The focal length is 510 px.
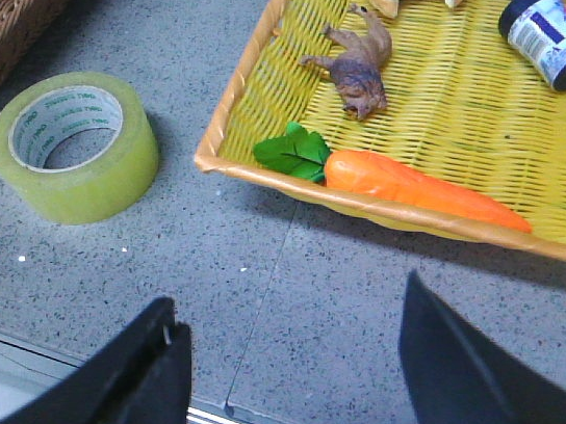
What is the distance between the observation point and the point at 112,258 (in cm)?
36.8

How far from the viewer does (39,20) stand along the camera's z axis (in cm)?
45.0

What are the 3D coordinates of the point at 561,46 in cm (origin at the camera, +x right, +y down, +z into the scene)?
(21.0, -12.6, 38.7)

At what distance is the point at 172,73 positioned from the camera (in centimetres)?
45.8

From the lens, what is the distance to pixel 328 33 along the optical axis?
406 millimetres

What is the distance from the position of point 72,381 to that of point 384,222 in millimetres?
256

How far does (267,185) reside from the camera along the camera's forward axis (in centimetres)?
31.2

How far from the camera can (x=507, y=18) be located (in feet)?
1.376

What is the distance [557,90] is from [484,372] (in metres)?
0.398

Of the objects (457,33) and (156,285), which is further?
(457,33)

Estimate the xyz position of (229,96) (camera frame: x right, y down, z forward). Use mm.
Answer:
(-37, -80, 352)

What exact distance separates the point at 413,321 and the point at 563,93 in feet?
1.283

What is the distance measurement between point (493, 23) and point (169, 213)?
0.332 meters

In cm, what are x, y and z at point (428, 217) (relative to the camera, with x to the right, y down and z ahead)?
(8.3, 0.3, 29.4)

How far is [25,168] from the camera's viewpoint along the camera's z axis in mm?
353

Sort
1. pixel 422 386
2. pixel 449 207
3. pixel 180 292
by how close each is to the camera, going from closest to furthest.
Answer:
pixel 422 386 < pixel 449 207 < pixel 180 292

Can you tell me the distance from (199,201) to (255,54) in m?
0.118

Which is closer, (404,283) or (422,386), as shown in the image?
(422,386)

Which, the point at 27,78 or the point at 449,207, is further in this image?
the point at 27,78

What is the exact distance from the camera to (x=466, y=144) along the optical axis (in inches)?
15.42

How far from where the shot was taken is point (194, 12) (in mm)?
498

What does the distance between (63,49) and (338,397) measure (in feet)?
1.281

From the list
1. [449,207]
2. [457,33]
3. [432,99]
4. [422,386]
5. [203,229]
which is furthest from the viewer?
[457,33]
